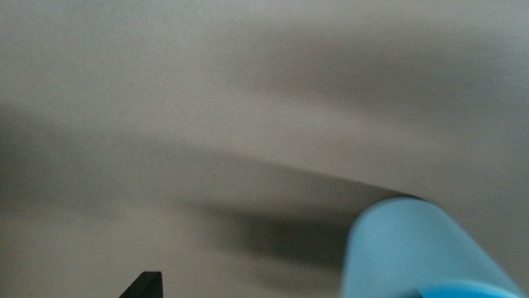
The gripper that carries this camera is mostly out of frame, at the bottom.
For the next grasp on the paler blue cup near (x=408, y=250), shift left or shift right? right
